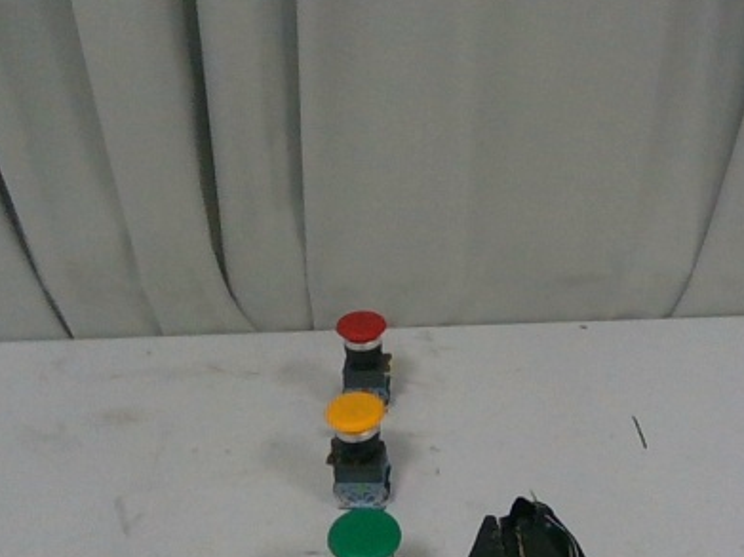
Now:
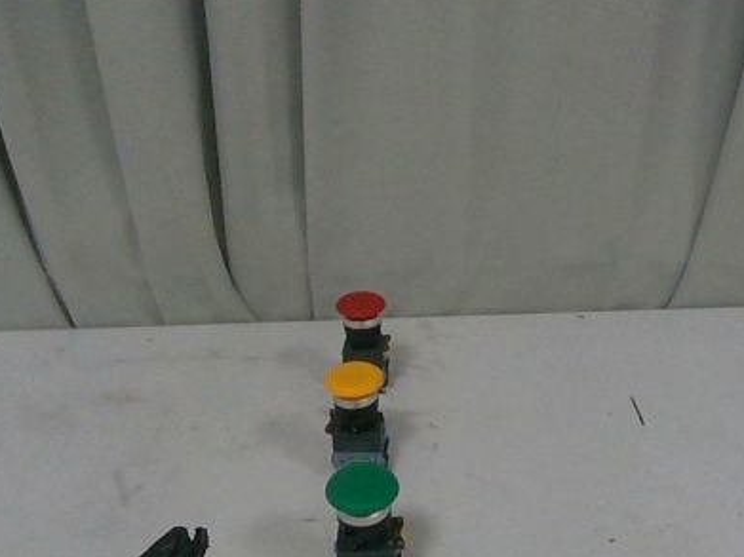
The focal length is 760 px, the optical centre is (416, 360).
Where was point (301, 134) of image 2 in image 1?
[299, 148]
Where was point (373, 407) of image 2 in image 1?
[375, 438]
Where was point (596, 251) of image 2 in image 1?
[599, 263]
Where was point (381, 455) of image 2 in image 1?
[383, 484]
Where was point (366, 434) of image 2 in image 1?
[367, 465]
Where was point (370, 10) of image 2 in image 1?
[368, 24]
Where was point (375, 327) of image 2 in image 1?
[376, 349]
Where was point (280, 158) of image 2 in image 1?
[278, 173]
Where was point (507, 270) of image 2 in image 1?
[509, 282]
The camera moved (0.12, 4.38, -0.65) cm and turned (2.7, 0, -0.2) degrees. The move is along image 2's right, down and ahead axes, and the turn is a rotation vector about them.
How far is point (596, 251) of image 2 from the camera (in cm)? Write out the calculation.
Same point in image 1: (599, 263)
Lens distortion: small
Corrected for the turn = (599, 263) rotated by (-2.7, 0, 0.2) degrees = (598, 300)
Parallax in y = 300 − 251 = 49 px
Pixels from centre = 300 − 360 = -60 px
Depth = (focal length × move down − pixels from centre × move ahead) / parallax = (760 × 4.38 − (-60) × (-0.65)) / 49 = (3328.8 − 39) / 49 = 3289.8 / 49 = 67.1 cm
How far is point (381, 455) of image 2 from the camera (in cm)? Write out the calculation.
Same point in image 1: (383, 484)
Lens distortion: small
Corrected for the turn = (383, 484) rotated by (-2.7, 0, 0.2) degrees = (382, 521)
Parallax in y = 521 − 455 = 66 px
Pixels from centre = 521 − 360 = 161 px
Depth = (focal length × move down − pixels from centre × move ahead) / parallax = (760 × 4.38 − 161 × (-0.65)) / 66 = (3328.8 − (-104.65)) / 66 = 3433.45 / 66 = 52.0 cm
